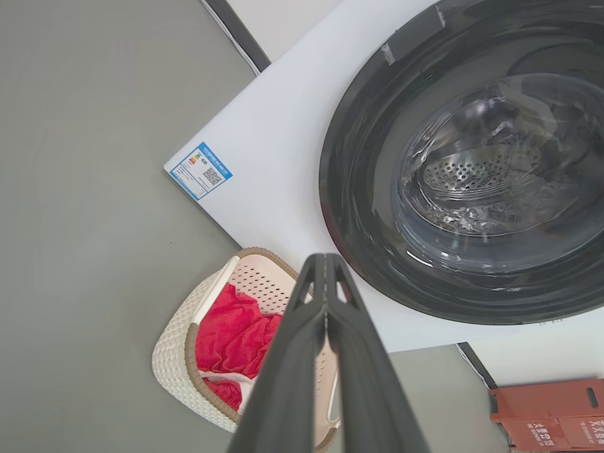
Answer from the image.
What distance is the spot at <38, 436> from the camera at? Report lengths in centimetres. 34.4 cm.
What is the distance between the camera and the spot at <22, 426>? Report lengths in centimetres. 33.8 cm.
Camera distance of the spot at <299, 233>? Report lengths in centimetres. 53.3 cm.
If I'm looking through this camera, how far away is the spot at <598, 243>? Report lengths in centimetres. 40.6 cm.
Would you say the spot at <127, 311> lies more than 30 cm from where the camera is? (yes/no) Yes.
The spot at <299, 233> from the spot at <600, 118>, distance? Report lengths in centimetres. 43.2 cm.
